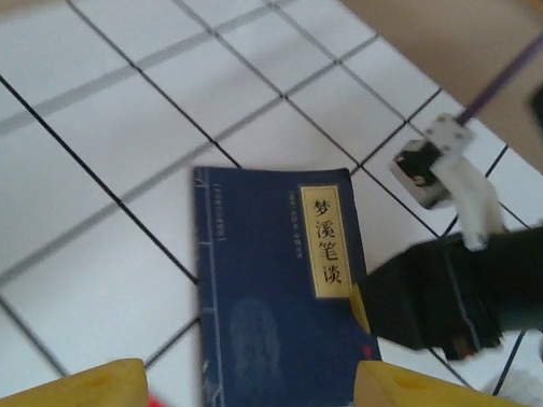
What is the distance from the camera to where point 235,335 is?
0.278m

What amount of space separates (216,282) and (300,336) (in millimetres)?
69

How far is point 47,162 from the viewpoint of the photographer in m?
0.300

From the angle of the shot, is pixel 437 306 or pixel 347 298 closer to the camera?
pixel 437 306

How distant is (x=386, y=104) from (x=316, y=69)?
0.277 ft

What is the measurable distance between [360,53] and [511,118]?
198 millimetres

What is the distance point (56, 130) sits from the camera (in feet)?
1.035

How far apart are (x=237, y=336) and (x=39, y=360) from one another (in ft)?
0.397

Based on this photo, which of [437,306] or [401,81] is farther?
[401,81]

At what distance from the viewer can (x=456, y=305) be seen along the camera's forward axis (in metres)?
0.225

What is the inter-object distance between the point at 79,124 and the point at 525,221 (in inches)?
17.17

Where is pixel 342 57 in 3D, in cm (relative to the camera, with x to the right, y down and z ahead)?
(7.8, -16.2, 48.9)

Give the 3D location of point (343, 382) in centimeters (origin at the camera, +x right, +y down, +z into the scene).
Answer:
(4.9, 12.3, 28.8)

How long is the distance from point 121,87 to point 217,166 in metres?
0.109

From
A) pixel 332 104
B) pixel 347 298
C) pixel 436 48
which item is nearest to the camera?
pixel 347 298

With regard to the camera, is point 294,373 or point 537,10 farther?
point 537,10

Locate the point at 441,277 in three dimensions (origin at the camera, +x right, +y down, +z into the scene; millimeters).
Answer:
(90, 39, 230)

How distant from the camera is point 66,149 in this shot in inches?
12.27

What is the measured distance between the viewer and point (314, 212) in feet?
1.158

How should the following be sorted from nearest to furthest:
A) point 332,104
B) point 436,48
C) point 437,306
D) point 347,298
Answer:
point 437,306, point 347,298, point 332,104, point 436,48

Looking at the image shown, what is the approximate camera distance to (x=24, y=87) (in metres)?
0.325

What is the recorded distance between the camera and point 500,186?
466 millimetres

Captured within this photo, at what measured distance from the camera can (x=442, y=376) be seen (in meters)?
0.323
